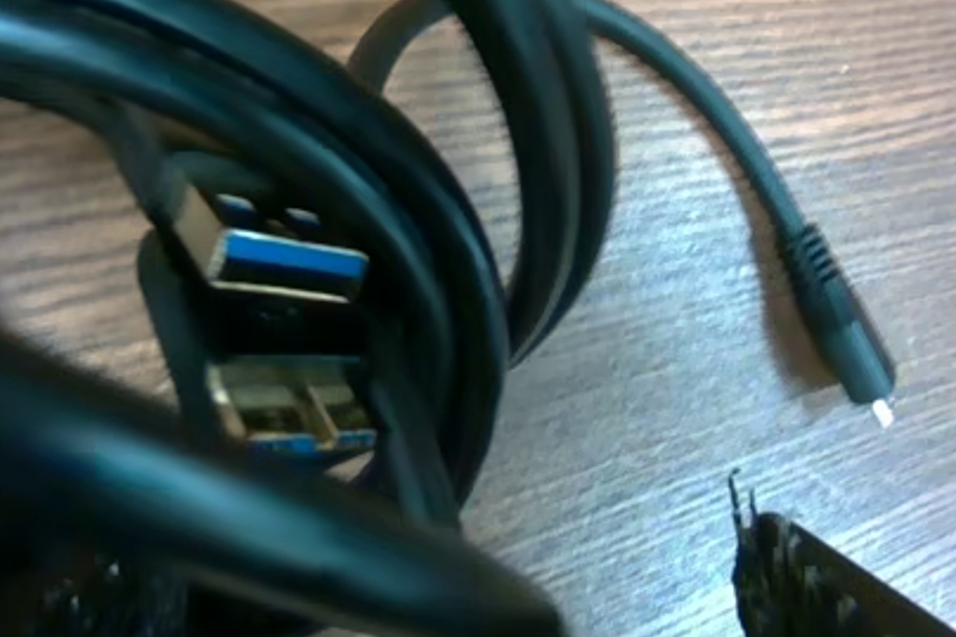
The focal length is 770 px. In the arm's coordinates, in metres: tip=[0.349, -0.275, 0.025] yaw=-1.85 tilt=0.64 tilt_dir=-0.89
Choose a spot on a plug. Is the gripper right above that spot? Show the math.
Plug: pixel (829, 304)
Spot straight below the gripper: (382, 486)
Error right in the picture ≈ 0.093 m
Error up in the picture ≈ 0.032 m
Picture right, in the arm's axes = (cos(yaw), sin(yaw)) = (cos(-1.85), sin(-1.85)) = (-0.276, -0.961)
Picture up, in the arm's axes = (-sin(yaw), cos(yaw)) = (0.961, -0.276)
Move = error right × picture right + error up × picture up = 0.093 × (-0.276, -0.961) + 0.032 × (0.961, -0.276) = (0.005, -0.098) m
New position = tip + move = (0.349, -0.275) + (0.005, -0.098) = (0.354, -0.373) m
Distance to move = √(0.005² + (-0.098)²) = 0.098 m
Lined up (within 0.02 m)? 0.098 ≥ 0.02, so no
